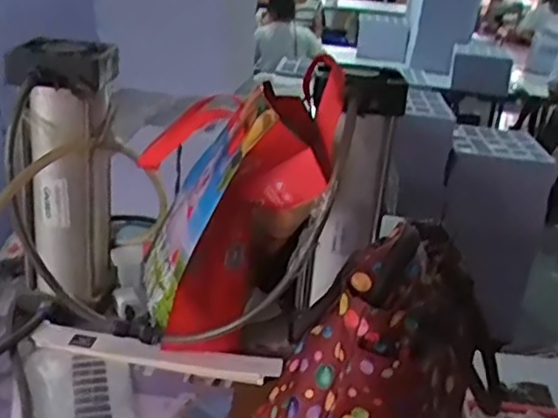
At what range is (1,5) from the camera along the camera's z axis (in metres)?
2.194

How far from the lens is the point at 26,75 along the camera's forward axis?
0.653 metres

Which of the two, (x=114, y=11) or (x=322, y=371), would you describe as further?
(x=114, y=11)

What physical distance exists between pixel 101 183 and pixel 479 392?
43.5 cm

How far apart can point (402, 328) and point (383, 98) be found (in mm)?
244

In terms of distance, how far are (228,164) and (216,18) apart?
4.192 feet

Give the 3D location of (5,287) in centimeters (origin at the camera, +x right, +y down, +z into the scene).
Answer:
(-32.7, 9.4, 83.5)

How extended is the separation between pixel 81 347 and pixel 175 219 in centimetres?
16.3

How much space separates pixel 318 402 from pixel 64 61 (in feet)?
1.296

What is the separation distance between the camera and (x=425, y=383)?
0.540 meters

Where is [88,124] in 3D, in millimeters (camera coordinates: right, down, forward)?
(-193, -86, 708)

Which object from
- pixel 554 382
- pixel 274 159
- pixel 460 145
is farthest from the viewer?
pixel 460 145

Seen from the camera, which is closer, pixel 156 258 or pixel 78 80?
pixel 78 80

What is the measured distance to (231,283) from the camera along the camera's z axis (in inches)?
29.52

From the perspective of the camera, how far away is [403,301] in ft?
1.765

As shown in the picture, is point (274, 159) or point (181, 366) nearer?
point (274, 159)

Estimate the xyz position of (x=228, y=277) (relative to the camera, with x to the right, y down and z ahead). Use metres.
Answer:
(-0.053, 0.071, 0.735)

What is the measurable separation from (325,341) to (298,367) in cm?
4.0

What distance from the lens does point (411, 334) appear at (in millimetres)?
547

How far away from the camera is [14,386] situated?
0.664 metres

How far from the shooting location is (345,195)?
2.417 feet

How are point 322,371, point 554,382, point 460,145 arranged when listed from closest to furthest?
point 322,371 → point 554,382 → point 460,145

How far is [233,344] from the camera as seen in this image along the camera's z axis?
74.1 cm
